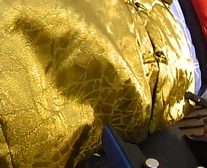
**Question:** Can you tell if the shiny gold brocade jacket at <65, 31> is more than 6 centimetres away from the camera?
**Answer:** Yes

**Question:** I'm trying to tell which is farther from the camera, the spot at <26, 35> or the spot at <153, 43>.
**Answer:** The spot at <153, 43>

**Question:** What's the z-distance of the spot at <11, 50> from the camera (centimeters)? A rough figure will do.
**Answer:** 10 centimetres

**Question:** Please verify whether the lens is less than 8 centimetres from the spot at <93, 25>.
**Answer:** No

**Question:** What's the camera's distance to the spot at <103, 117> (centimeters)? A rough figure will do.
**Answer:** 17 centimetres

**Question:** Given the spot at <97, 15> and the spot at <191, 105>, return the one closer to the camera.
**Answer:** The spot at <97, 15>

